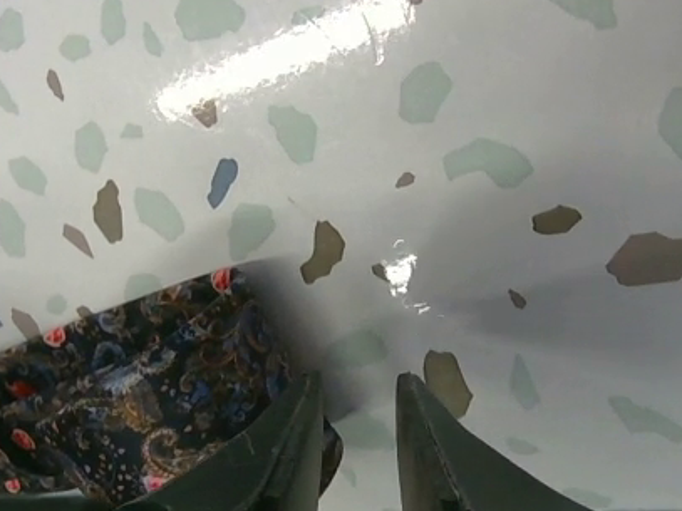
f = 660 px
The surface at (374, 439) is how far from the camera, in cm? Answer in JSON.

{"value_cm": 18.9}

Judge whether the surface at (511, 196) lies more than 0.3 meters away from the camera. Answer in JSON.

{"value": false}

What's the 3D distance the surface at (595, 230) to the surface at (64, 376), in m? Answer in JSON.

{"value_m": 0.191}

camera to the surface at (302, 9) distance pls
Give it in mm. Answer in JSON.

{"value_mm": 153}

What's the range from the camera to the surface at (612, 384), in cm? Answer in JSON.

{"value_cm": 15.0}

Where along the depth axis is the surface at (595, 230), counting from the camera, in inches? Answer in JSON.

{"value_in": 5.5}

